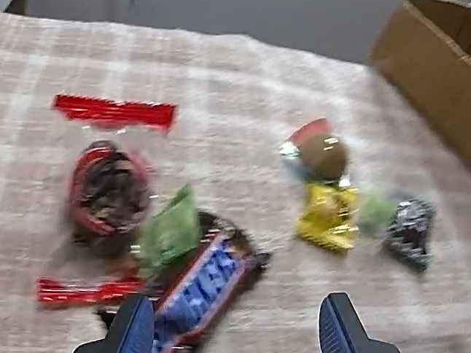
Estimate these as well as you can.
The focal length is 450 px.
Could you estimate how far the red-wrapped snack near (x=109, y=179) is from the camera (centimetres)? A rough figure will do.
About 16 centimetres

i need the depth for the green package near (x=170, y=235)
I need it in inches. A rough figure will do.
About 6 inches

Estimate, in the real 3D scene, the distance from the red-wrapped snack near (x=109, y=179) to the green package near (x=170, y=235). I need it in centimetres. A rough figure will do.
About 3 centimetres

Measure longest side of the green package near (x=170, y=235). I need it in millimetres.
About 29 millimetres

